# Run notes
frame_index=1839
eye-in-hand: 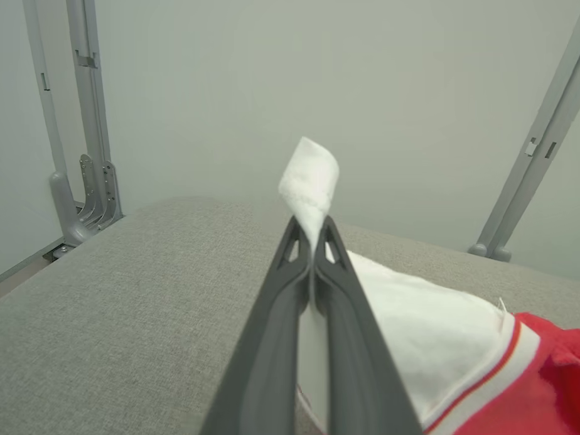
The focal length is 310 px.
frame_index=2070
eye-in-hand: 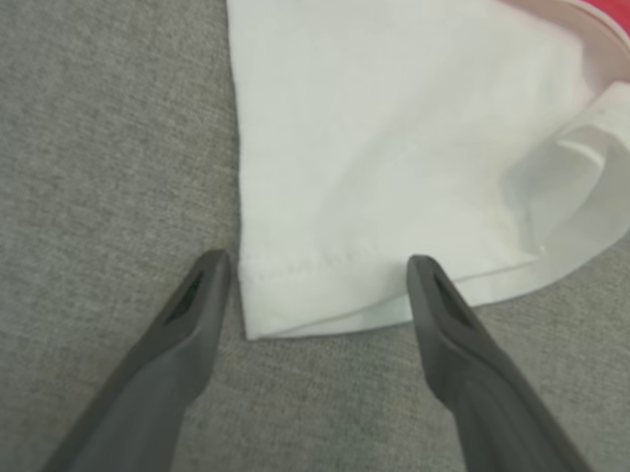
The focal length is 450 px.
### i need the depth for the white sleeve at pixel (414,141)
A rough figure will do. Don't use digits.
one hundred sixteen millimetres

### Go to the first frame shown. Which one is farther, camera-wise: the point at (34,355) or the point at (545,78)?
the point at (545,78)

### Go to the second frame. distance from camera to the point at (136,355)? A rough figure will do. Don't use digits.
seventy-three millimetres

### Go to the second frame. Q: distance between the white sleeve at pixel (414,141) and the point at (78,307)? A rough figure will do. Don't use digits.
eighty-seven millimetres

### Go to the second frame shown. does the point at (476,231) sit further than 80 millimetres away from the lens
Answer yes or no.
yes

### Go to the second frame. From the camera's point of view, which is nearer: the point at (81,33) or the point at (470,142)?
the point at (81,33)

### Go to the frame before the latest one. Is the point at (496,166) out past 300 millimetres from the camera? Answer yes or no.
yes

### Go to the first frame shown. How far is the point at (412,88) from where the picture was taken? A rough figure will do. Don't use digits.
five hundred seventy-one millimetres

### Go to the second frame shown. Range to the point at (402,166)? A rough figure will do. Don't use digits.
one hundred fourteen millimetres

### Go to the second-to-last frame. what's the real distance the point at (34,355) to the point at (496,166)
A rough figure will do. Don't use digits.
seven hundred forty-three millimetres

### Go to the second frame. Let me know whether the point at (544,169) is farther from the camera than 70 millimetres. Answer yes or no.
yes

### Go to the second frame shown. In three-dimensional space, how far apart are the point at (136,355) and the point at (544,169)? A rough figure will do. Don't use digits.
one hundred seven millimetres

